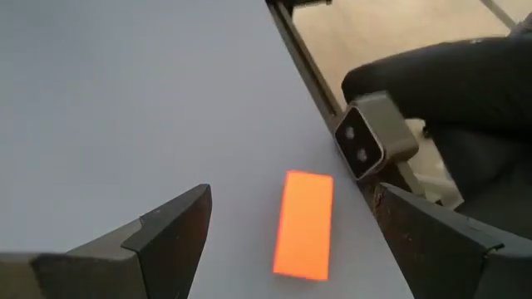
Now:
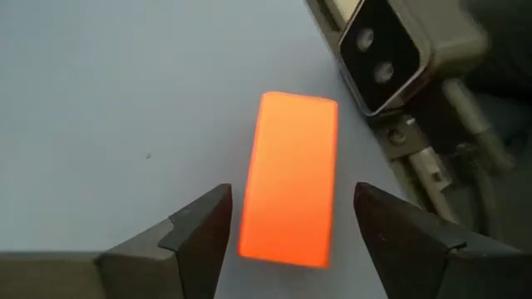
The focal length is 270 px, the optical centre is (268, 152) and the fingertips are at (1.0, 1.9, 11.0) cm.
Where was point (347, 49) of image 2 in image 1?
[340, 136]
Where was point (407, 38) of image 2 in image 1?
[373, 139]
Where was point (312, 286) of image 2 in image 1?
[316, 294]
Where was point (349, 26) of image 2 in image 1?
[340, 123]
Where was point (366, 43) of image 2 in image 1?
[351, 135]
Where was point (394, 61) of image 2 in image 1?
[366, 150]
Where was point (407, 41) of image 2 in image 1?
[373, 140]
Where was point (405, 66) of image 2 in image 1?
[373, 156]
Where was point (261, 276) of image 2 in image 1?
[283, 288]
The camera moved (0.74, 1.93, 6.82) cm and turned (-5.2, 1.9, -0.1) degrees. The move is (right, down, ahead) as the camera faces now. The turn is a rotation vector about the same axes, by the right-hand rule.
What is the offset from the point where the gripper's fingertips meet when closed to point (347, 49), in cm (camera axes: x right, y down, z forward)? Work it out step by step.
Match in image 1: (340, 136)
Lens distortion: small
With the camera's turn undone = (340, 136) rotated by (5.2, -1.9, 0.1) degrees = (331, 112)
Parallax in y = 112 - 49 = 63 px
Pixels from centre = 112 - 152 = -40 px
Depth = (focal length * move down - pixels from centre * move ahead) / parallax = (270 * 1.93 - (-40) * 6.82) / 63 = (521.1 - (-272.8)) / 63 = 793.9 / 63 = 12.6 cm
Right of the camera = (x - centre x) * depth / focal length = (347 - 268) * 12.6 / 270 = 3.7 cm
Down from the camera = (y - centre y) * depth / focal length = (49 - 152) * 12.6 / 270 = -4.8 cm
Offset = (right, down, depth) - fingertips = (3.7, -4.8, 12.6) - (1.0, 1.9, 11.0) = (2.7, -6.7, 1.6) cm
Would closing now pinch that exact spot? no
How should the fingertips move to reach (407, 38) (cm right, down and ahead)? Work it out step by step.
Match in image 1: (373, 139)
Lens distortion: small
With the camera's turn undone = (373, 139) rotated by (5.2, -1.9, 0.1) degrees = (364, 115)
Parallax in y = 115 - 38 = 77 px
Pixels from centre = 115 - 152 = -37 px
Depth = (focal length * move down - pixels from centre * move ahead) / parallax = (270 * 1.93 - (-37) * 6.82) / 77 = (521.1 - (-252.34)) / 77 = 773.44 / 77 = 10.0 cm
Right of the camera = (x - centre x) * depth / focal length = (407 - 268) * 10.0 / 270 = 5.1 cm
Down from the camera = (y - centre y) * depth / focal length = (38 - 152) * 10.0 / 270 = -4.2 cm
Offset = (right, down, depth) - fingertips = (5.1, -4.2, 10.0) - (1.0, 1.9, 11.0) = (4.1, -6.1, -1.0) cm
Would closing now pinch that exact spot? no
